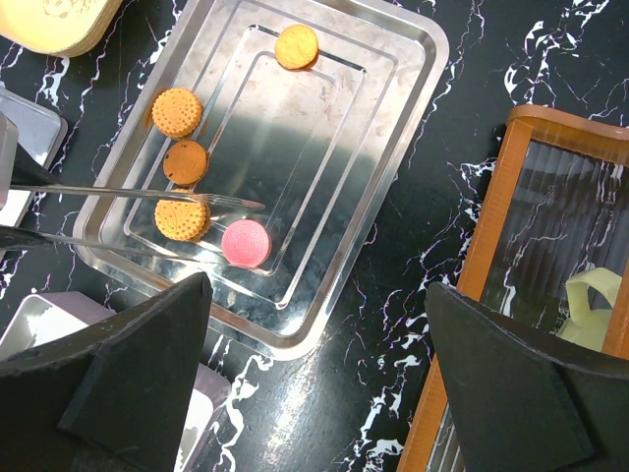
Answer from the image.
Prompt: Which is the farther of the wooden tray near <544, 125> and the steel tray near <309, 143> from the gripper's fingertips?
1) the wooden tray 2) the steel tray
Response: 1

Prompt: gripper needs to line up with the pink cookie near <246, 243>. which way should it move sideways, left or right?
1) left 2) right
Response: 1

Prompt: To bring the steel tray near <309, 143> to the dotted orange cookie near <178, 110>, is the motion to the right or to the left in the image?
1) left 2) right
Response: 1

